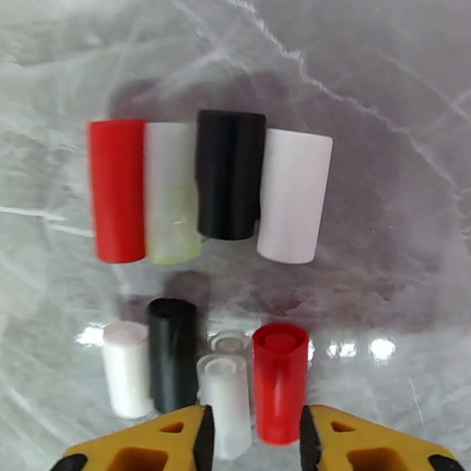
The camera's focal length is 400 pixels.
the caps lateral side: Left.
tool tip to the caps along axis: 1.2 inches.
